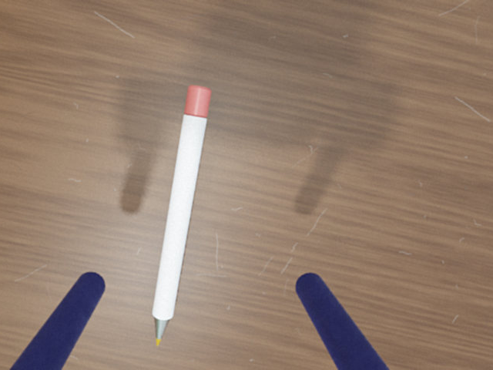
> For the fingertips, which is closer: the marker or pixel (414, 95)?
The marker.
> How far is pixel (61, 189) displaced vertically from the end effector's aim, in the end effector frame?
Up by 0.032 metres.
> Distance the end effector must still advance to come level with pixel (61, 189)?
0.049 metres.
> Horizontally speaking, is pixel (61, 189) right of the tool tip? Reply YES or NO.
NO.
